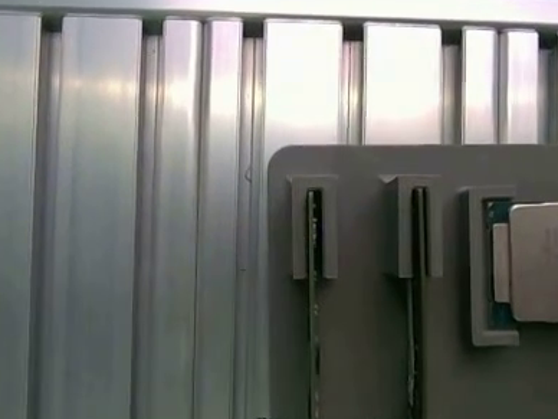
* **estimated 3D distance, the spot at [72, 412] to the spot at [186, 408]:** 4.4 cm
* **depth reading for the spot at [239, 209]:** 22.4 cm
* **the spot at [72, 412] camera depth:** 21.8 cm
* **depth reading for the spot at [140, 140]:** 22.6 cm
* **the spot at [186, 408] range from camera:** 21.8 cm
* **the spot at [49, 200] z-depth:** 22.4 cm
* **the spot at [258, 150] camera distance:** 22.5 cm
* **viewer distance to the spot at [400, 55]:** 22.6 cm
